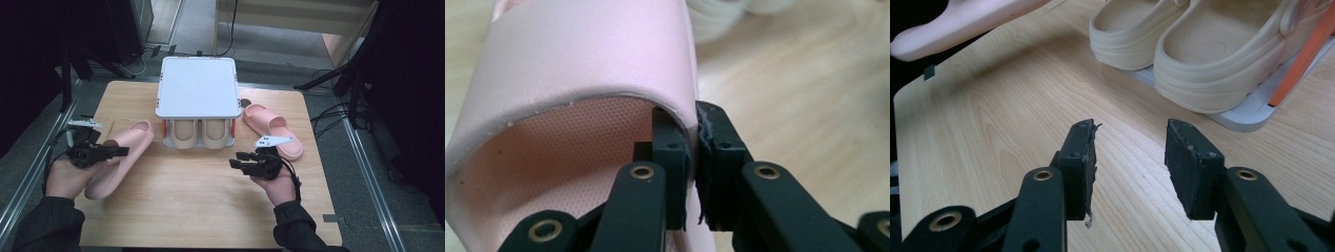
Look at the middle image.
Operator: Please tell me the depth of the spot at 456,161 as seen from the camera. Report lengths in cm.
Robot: 8.6
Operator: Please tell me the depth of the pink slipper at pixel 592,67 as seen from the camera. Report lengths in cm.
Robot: 8.8
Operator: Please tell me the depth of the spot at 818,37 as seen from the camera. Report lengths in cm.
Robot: 36.3
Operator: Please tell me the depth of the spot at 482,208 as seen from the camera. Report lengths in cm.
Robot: 11.2
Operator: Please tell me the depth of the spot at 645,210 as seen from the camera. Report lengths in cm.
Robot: 6.1
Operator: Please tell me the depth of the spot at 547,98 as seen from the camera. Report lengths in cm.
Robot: 8.4
